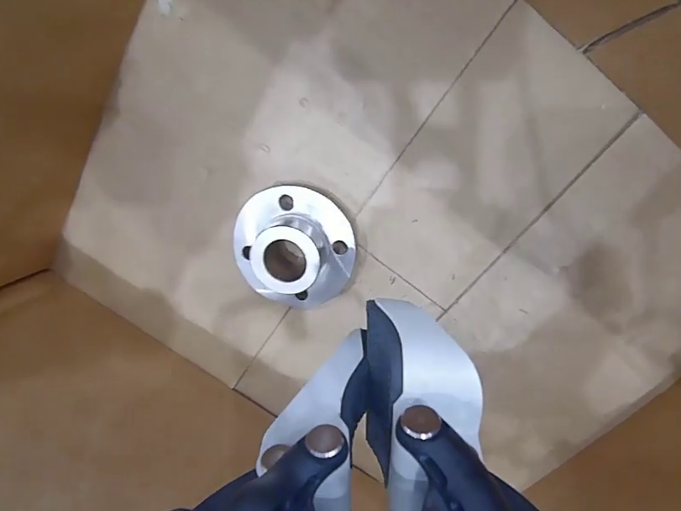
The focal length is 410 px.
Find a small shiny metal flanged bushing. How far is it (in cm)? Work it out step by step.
Location: (294, 241)
Opposite edges: (233, 246), (355, 246)
Size in pixels = 355 - 233 = 122 px
True size ≈ 5.9 cm
Distance = focal length × true size / size in pixels = 410 × 5.9 / 122 = 19.8 cm
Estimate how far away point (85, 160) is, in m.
0.17
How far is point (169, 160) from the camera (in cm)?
18.1
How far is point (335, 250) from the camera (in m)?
0.19
